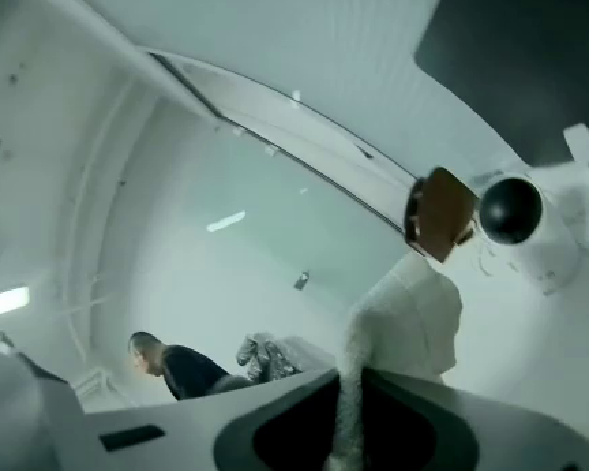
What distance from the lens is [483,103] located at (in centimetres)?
17.2

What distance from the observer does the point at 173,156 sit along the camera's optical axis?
186.4 centimetres

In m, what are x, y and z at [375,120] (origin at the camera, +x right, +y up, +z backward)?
(0.182, 0.287, -0.455)

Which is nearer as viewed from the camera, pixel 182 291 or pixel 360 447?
pixel 360 447

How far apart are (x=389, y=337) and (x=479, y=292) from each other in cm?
21.5

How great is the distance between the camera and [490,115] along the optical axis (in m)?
0.177

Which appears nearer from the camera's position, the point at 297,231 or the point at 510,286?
the point at 510,286

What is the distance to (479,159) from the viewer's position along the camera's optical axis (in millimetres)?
300

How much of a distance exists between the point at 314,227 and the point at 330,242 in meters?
0.164

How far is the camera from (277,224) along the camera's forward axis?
162.1 cm

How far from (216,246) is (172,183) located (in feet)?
2.439

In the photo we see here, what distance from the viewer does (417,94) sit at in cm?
29.8

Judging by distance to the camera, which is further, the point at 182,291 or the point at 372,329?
the point at 182,291

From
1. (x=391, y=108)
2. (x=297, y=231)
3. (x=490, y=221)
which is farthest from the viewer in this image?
(x=297, y=231)

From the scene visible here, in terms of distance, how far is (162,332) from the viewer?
2284 mm

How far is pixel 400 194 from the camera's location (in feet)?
4.110

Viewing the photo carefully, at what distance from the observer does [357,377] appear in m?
0.081

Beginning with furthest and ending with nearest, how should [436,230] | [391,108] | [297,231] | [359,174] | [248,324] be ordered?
[248,324]
[297,231]
[359,174]
[391,108]
[436,230]

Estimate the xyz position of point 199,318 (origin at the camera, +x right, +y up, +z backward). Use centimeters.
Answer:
(-101.6, -82.0, -203.1)

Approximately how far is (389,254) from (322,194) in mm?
656

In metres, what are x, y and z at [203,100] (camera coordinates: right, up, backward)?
(-0.692, 0.980, -1.416)

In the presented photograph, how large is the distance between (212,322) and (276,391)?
2.244 m

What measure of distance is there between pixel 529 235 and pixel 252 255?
172.8cm
